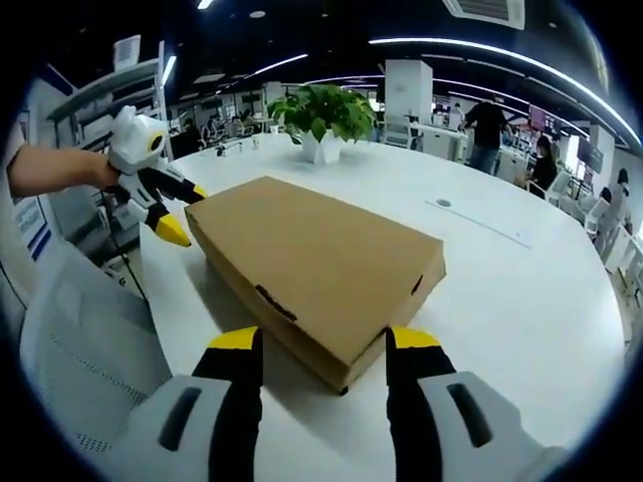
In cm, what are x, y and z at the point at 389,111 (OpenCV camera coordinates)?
(178.6, -334.5, 472.3)

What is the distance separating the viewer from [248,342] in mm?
87

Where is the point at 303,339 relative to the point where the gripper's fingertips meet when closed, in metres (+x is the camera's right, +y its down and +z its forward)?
(-0.022, 0.005, -0.013)

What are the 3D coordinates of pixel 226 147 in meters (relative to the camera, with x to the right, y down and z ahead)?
(-0.652, -0.617, 1.246)

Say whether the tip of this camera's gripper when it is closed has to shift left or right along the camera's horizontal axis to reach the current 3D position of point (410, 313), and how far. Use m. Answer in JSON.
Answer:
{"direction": "right", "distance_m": 0.056}

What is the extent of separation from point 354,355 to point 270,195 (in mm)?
207

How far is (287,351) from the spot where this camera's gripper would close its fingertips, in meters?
0.098

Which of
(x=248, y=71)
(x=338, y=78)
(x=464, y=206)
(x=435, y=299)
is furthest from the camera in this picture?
(x=338, y=78)

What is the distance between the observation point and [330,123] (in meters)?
0.598

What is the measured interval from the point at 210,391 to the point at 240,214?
190 millimetres

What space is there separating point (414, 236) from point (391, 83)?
6.014 metres

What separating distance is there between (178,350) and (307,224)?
8.26 inches

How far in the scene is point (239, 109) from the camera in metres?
5.508

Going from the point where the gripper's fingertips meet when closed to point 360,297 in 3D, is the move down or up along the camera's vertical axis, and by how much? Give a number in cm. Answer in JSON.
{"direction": "up", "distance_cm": 1.9}

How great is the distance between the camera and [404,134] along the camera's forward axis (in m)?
2.871

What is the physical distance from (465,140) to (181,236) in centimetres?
347.5

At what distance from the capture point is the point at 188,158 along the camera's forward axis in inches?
46.67

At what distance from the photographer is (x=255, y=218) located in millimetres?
206

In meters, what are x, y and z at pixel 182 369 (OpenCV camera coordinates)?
(-0.152, 0.143, 0.159)

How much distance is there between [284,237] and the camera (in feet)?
0.582

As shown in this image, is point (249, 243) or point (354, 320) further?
point (249, 243)

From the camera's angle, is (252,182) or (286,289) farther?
(252,182)

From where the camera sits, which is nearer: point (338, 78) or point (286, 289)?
point (286, 289)

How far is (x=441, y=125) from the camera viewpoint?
4.247m

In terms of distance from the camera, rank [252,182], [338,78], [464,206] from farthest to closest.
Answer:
[338,78]
[464,206]
[252,182]

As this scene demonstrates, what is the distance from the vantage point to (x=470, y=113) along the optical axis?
1.827 metres

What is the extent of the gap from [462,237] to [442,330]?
222 mm
